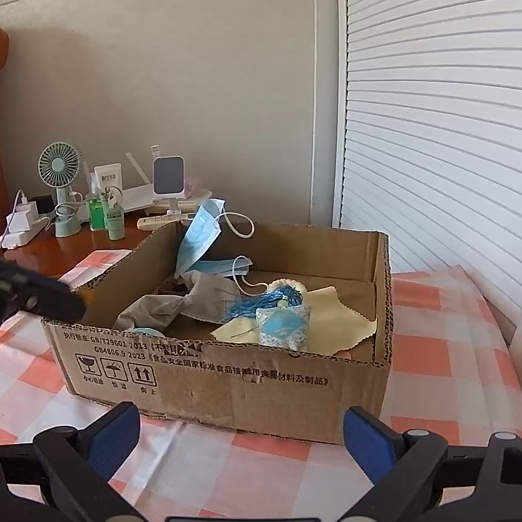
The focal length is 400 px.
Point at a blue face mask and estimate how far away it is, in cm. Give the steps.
Position in the image: (204, 228)
Edges: (183, 272), (219, 199)
Apparent span = √((219 - 183)² + (272 - 199)²) = 81 px
Physical span ≈ 9.1 cm
Distance from the camera = focal length · physical span / apparent span = 400 · 9.1 / 81 = 44.9 cm
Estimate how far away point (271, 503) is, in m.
0.230
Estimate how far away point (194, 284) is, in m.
0.392
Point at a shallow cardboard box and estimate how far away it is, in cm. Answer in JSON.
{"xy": [186, 375], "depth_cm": 25.7}
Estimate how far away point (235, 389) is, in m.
0.251
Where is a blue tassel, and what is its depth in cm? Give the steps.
Position in the image: (266, 300)
Edges: (228, 313), (299, 292)
Apparent span = √((299 - 228)² + (313 - 292)²) = 74 px
Physical span ≈ 6.7 cm
Distance from the camera = focal length · physical span / apparent span = 400 · 6.7 / 74 = 36.2 cm
